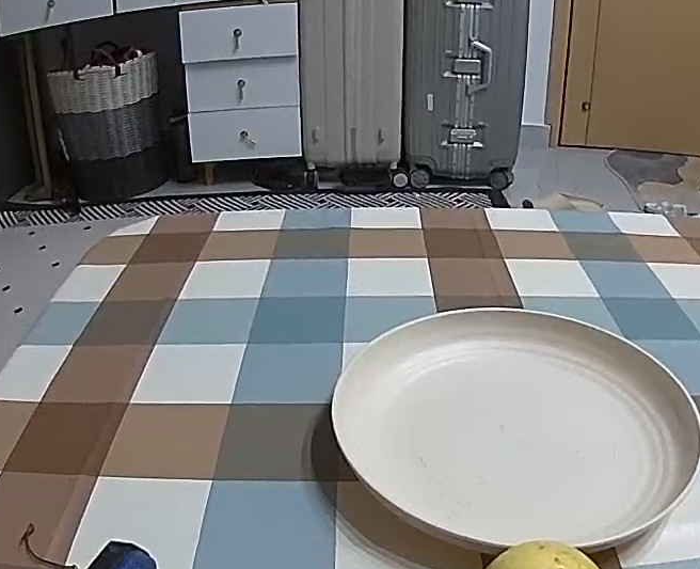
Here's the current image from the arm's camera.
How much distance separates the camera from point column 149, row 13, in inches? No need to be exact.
77
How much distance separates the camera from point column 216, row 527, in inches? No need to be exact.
12
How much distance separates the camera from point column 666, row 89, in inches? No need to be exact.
89
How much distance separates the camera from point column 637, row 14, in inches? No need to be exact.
84
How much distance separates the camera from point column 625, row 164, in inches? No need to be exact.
87
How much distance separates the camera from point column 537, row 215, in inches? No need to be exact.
25
